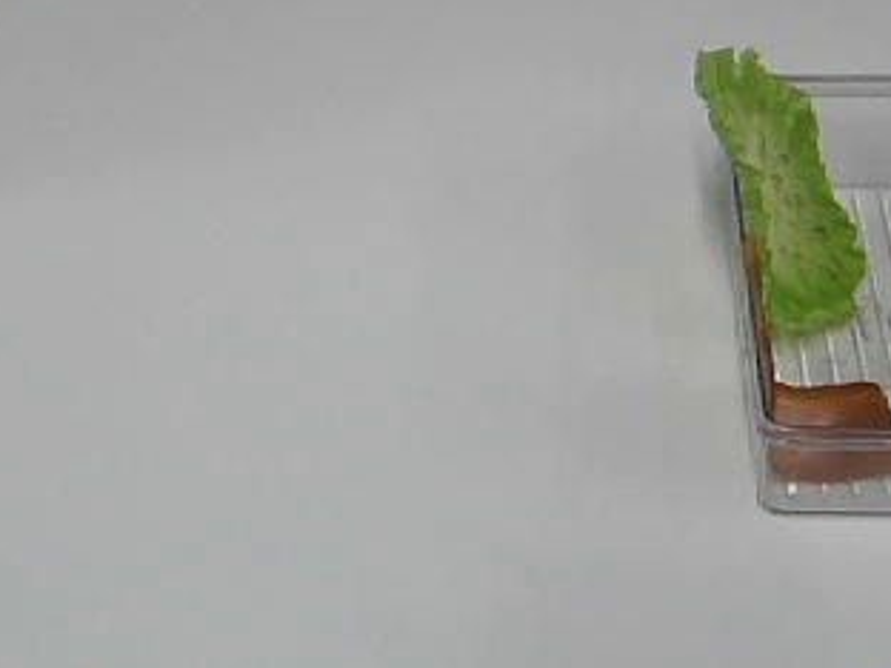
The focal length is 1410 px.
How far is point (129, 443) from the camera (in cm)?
50.6
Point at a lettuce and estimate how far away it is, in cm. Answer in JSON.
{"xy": [815, 261], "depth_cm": 54.4}
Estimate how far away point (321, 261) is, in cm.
56.9
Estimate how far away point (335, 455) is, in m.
0.503
